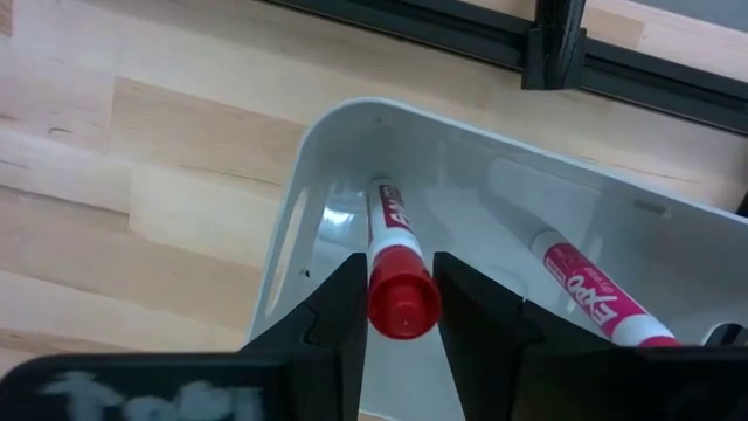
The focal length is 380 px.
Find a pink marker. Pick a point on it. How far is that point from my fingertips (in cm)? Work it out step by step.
Where the fingertips would meet: at (409, 271), depth ≈ 10.9 cm
Pink marker: at (632, 328), depth ≈ 12.4 cm
Forward = object depth − fingertip depth = 12.4 − 10.9 = 1.5 cm
Right of the fingertips ≈ 7.5 cm
Down from the fingertips ≈ 2.1 cm
Total distance = √(forward² + right² + down²) = √(1.5² + 7.5² + 2.1²) = 7.9 cm
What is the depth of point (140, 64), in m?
0.20
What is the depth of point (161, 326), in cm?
23.5
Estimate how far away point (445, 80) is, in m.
0.19
